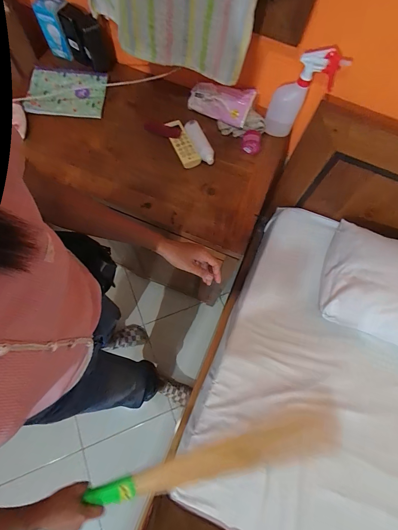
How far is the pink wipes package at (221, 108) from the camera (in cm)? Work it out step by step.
Edges: (191, 89), (249, 110)
Actual span across the view ≈ 17.3 cm
Span in pixels = √((249 − 191)² + (110 − 89)²) = 62 px
Focal length ≈ 280 px
Depth = focal length × actual span / span in pixels = 280 × 17.3 / 62 = 78.1 cm
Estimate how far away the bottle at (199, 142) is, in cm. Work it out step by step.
Edges: (188, 121), (212, 164)
Actual span across the view ≈ 13.4 cm
Span in pixels = √((212 − 188)² + (164 − 121)²) = 49 px
Depth = focal length × actual span / span in pixels = 280 × 13.4 / 49 = 76.6 cm
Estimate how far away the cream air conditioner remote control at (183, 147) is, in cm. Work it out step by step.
Edges: (169, 121), (194, 167)
Actual span across the view ≈ 14.2 cm
Span in pixels = √((194 − 169)² + (167 − 121)²) = 52 px
Depth = focal length × actual span / span in pixels = 280 × 14.2 / 52 = 76.5 cm
